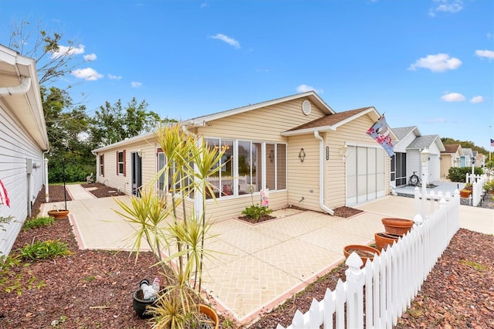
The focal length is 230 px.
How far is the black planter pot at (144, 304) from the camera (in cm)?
263.0
